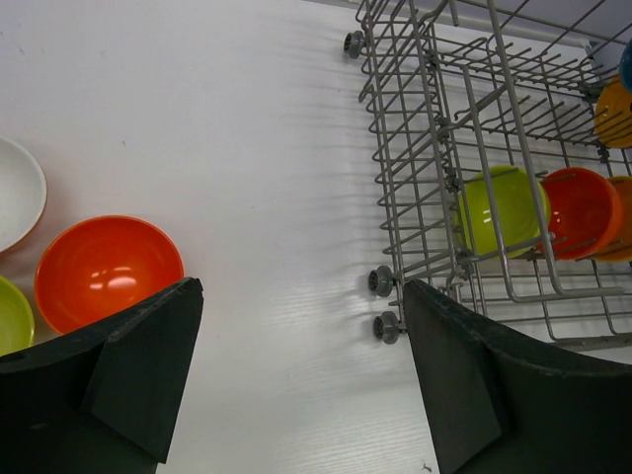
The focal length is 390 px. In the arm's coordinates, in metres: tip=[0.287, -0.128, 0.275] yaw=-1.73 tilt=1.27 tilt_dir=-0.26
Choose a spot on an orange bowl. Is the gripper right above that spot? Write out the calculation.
Orange bowl: pixel (109, 262)
Going straight down, the gripper lands at: (231, 348)
Offset right in the image: about -0.120 m
Offset up in the image: about 0.072 m
Image right, in the arm's axes = (cos(yaw), sin(yaw)) = (cos(-1.73), sin(-1.73)) = (-0.159, -0.987)
Image up, in the arm's axes = (-sin(yaw), cos(yaw)) = (0.987, -0.159)
Move = offset right * image right + offset up * image up = -0.120 * (-0.159, -0.987) + 0.072 * (0.987, -0.159) = (0.090, 0.107) m
Goal = tip + move = (0.287, -0.128) + (0.090, 0.107) = (0.377, -0.021) m
Length of the move = sqrt(0.090^2 + 0.107^2) = 0.140 m
Lined up (within 0.02 m)? 0.140 >= 0.02, so no
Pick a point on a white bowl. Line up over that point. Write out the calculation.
White bowl: pixel (23, 182)
Going straight down, the gripper lands at: (231, 348)
Offset right in the image: about -0.201 m
Offset up in the image: about 0.138 m
Image right, in the arm's axes = (cos(yaw), sin(yaw)) = (cos(-1.73), sin(-1.73)) = (-0.159, -0.987)
Image up, in the arm's axes = (-sin(yaw), cos(yaw)) = (0.987, -0.159)
Move = offset right * image right + offset up * image up = -0.201 * (-0.159, -0.987) + 0.138 * (0.987, -0.159) = (0.168, 0.176) m
Goal = tip + move = (0.287, -0.128) + (0.168, 0.176) = (0.455, 0.048) m
Length of the move = sqrt(0.168^2 + 0.176^2) = 0.243 m
Lined up before the move (within 0.02 m)? 0.243 >= 0.02, so no
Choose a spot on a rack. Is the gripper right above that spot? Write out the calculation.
Rack: pixel (431, 122)
Going straight down, the gripper lands at: (231, 348)
Offset right in the image: about 0.151 m
Offset up in the image: about 0.190 m
Image right, in the arm's axes = (cos(yaw), sin(yaw)) = (cos(-1.73), sin(-1.73)) = (-0.159, -0.987)
Image up, in the arm's axes = (-sin(yaw), cos(yaw)) = (0.987, -0.159)
Move = offset right * image right + offset up * image up = 0.151 * (-0.159, -0.987) + 0.190 * (0.987, -0.159) = (0.164, -0.179) m
Goal = tip + move = (0.287, -0.128) + (0.164, -0.179) = (0.451, -0.307) m
Length of the move = sqrt(0.164^2 + (-0.179)^2) = 0.243 m
Lined up (within 0.02 m)? 0.243 >= 0.02, so no
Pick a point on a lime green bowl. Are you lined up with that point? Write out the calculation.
Lime green bowl: pixel (510, 180)
Going straight down, the gripper lands at: (231, 348)
Offset right in the image: about 0.289 m
Offset up in the image: about 0.183 m
Image right, in the arm's axes = (cos(yaw), sin(yaw)) = (cos(-1.73), sin(-1.73)) = (-0.159, -0.987)
Image up, in the arm's axes = (-sin(yaw), cos(yaw)) = (0.987, -0.159)
Move = offset right * image right + offset up * image up = 0.289 * (-0.159, -0.987) + 0.183 * (0.987, -0.159) = (0.135, -0.314) m
Goal = tip + move = (0.287, -0.128) + (0.135, -0.314) = (0.422, -0.442) m
Length of the move = sqrt(0.135^2 + (-0.314)^2) = 0.342 m
Lined up (within 0.02 m)? 0.342 >= 0.02, so no
